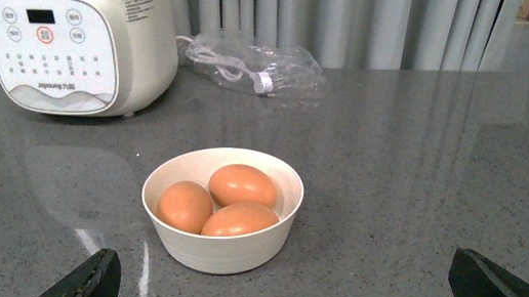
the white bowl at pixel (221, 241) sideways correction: 2.2 cm to the left
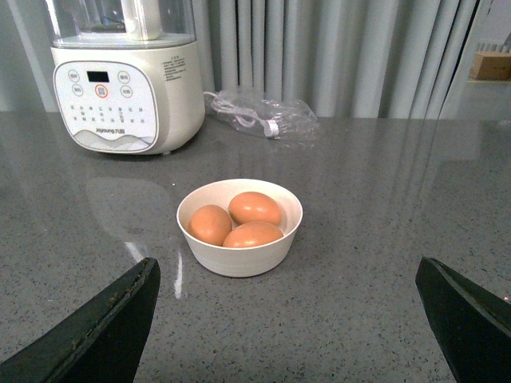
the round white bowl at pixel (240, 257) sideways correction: 2.1 cm to the left
